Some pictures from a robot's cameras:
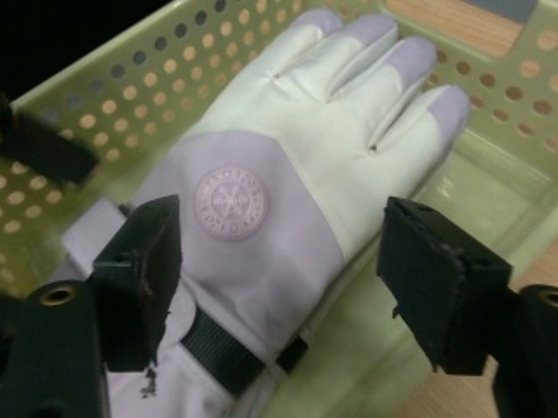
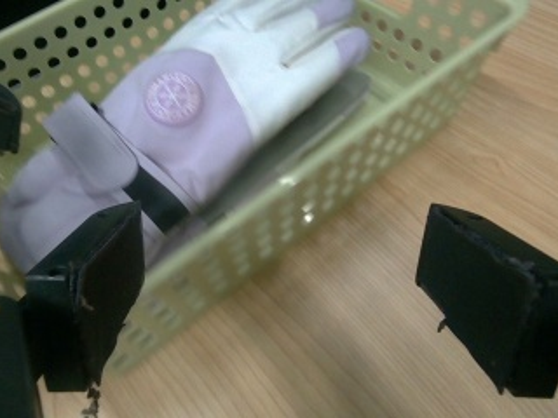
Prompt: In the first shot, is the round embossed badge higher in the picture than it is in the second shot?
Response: no

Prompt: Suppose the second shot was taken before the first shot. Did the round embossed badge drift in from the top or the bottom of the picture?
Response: the top

